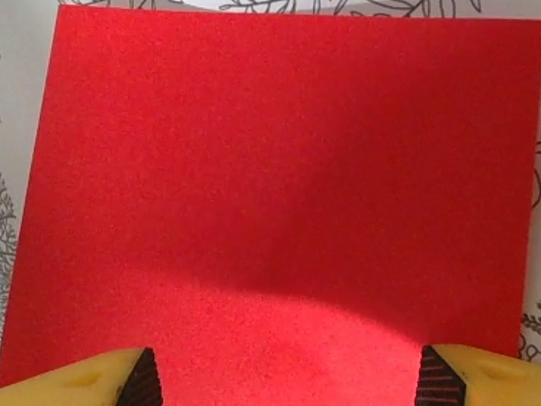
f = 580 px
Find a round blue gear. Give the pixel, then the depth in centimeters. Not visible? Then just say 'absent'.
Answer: absent
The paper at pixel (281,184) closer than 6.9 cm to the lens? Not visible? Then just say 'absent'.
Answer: No.
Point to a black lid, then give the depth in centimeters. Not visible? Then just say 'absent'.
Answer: absent
